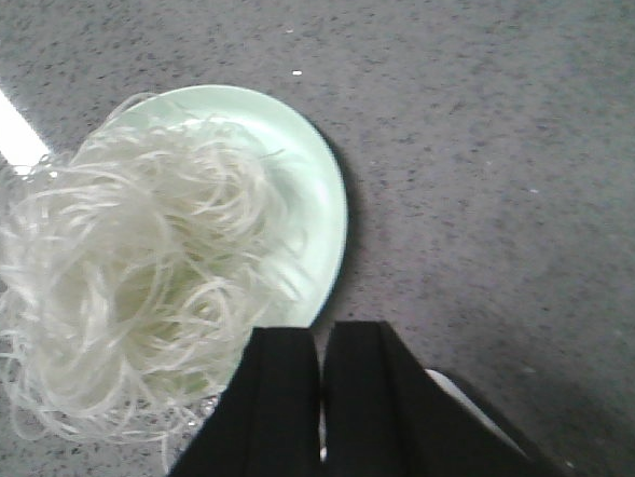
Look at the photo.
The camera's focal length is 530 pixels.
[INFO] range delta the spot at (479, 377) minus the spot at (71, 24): -10.3 cm
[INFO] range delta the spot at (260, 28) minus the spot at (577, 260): 6.9 cm
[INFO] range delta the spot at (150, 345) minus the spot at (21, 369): -5.4 cm
